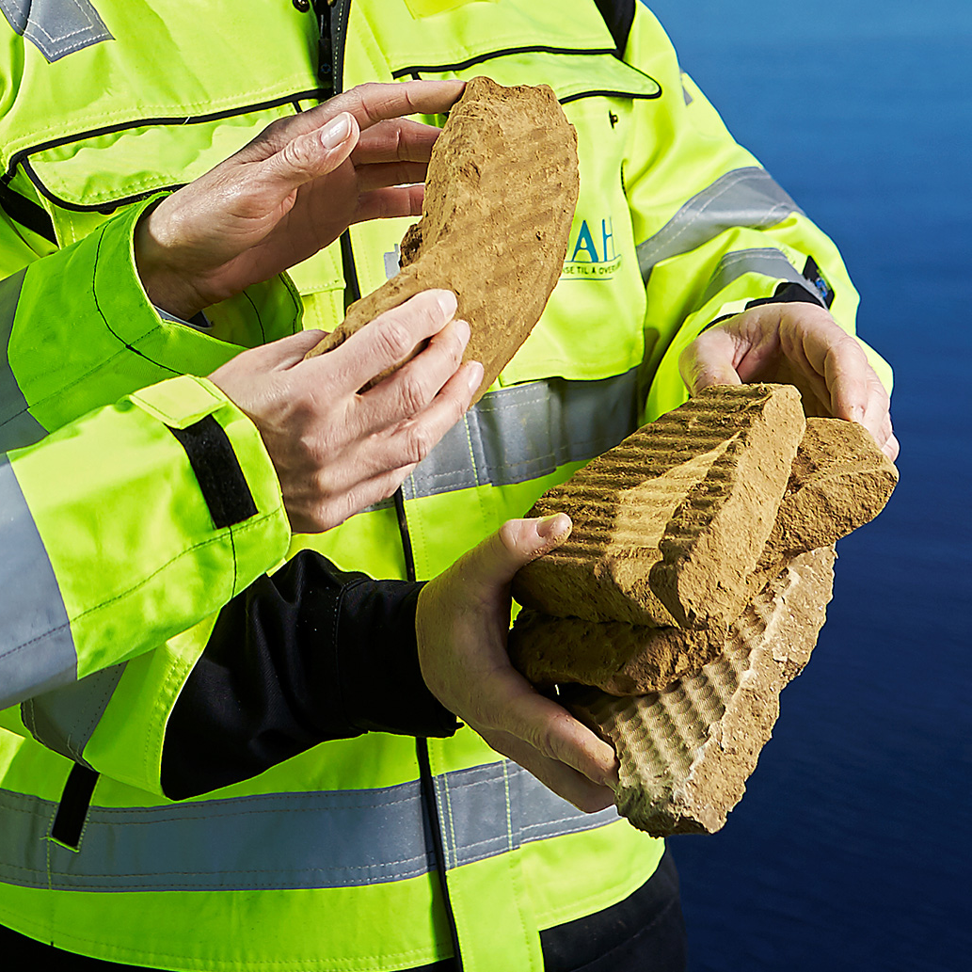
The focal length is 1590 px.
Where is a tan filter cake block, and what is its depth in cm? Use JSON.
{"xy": [488, 220], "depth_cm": 74.1}
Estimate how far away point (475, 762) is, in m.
0.816
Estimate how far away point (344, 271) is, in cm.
81.4
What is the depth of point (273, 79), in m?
0.820
